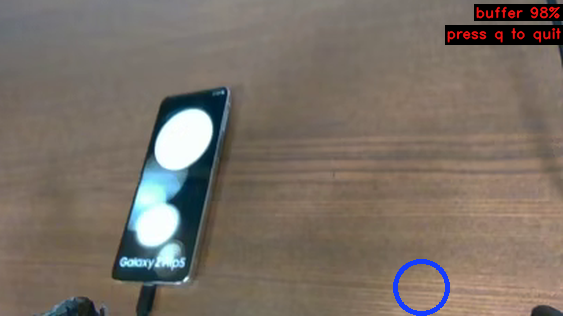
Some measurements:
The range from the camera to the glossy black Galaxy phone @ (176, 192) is 35.1 cm.
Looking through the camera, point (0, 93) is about 55.1 cm away.
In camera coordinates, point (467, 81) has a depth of 29.5 cm.
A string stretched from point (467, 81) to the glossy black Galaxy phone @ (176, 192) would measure 23.0 cm.
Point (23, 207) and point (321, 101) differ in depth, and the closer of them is point (321, 101).
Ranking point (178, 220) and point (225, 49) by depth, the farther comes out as point (225, 49).
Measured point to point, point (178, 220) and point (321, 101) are 13.9 cm apart.
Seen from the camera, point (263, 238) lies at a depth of 30.5 cm.
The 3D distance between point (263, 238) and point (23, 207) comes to 26.0 cm.
